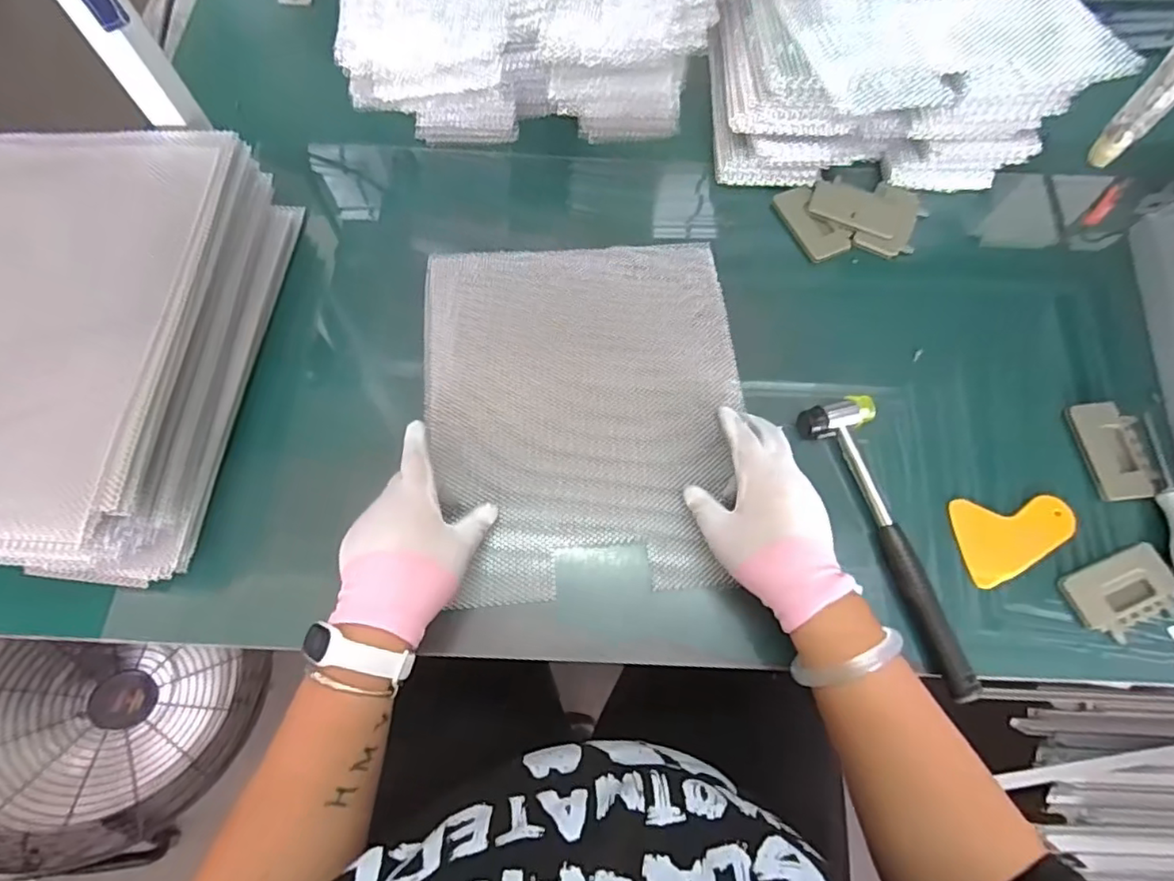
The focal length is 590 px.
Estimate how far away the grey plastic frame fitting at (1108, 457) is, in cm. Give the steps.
Edges: (1094, 402), (1137, 499)
Actual size ≈ 9.1 cm
Size in pixels = sqrt((1137 - 1094)^2 + (499 - 402)^2) = 106 px
Distance = focal length * actual size / size in pixels = 590 * 9.1 / 106 = 50.7 cm
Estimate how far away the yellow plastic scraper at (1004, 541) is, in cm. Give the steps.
Edges: (951, 528), (1077, 528)
Actual size ≈ 10.3 cm
Size in pixels = 1077 - 951 = 126 px
Distance = focal length * actual size / size in pixels = 590 * 10.3 / 126 = 48.2 cm
